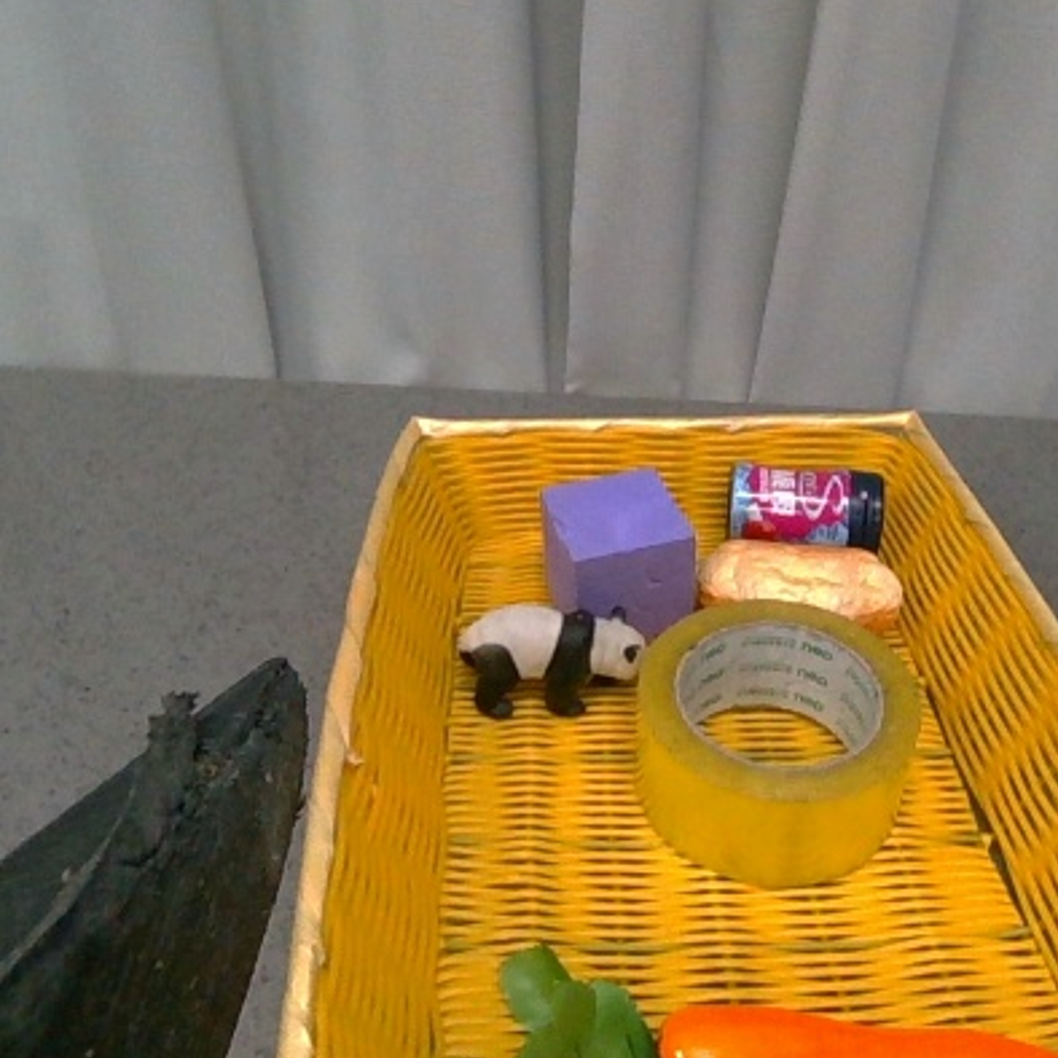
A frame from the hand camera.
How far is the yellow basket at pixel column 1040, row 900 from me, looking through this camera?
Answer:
around 39.3 centimetres
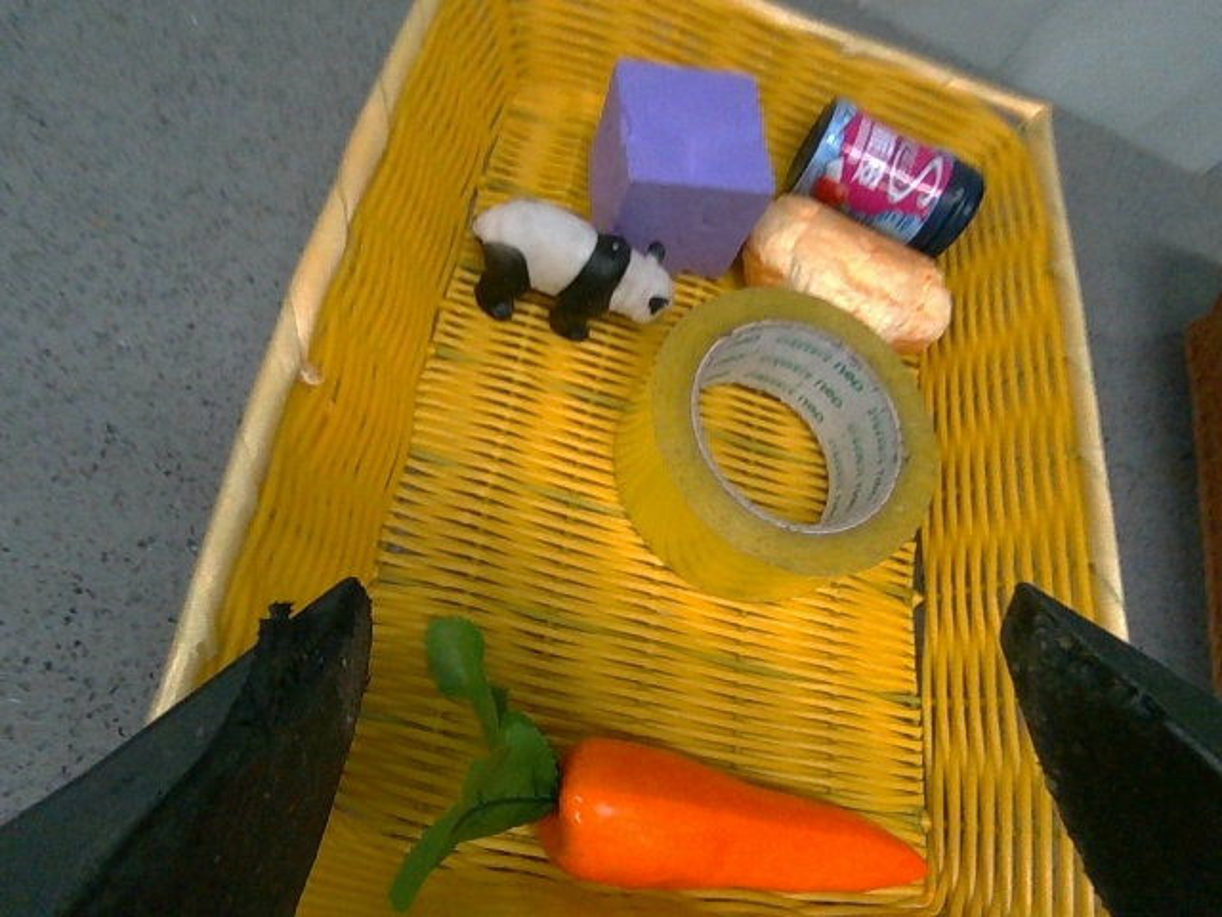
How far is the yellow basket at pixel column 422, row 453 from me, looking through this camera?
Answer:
around 27.5 centimetres
